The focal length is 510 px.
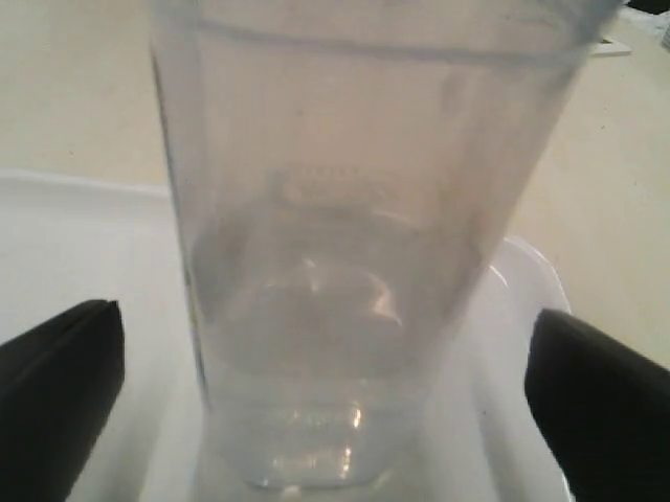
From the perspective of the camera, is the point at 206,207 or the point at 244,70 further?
the point at 244,70

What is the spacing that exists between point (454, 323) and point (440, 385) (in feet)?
0.11

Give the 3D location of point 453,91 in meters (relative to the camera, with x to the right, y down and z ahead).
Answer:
(0.078, -0.088, 0.335)

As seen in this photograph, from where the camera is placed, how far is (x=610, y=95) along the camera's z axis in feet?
1.22

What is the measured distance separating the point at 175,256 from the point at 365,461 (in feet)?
0.35

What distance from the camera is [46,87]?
30.6 centimetres

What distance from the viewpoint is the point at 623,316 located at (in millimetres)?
201

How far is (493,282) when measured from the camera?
20.7cm

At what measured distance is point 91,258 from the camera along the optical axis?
0.20 meters

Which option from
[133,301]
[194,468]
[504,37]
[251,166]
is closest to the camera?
[194,468]

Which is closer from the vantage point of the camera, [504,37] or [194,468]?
[194,468]

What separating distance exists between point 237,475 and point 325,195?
5.54 inches

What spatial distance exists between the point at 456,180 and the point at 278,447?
0.556 ft

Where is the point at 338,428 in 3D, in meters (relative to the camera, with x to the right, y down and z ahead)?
(0.002, 0.061, 0.158)

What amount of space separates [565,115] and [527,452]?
0.26 meters

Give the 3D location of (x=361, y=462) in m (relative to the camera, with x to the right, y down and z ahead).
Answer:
(0.008, 0.068, 0.150)

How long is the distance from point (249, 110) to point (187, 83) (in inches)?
1.95

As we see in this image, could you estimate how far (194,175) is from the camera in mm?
252

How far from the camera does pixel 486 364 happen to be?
0.17 metres

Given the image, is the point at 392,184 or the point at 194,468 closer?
the point at 194,468

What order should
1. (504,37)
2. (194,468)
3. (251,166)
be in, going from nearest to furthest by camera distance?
(194,468) < (251,166) < (504,37)

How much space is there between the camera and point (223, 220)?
9.04 inches

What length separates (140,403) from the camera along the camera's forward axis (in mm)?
154
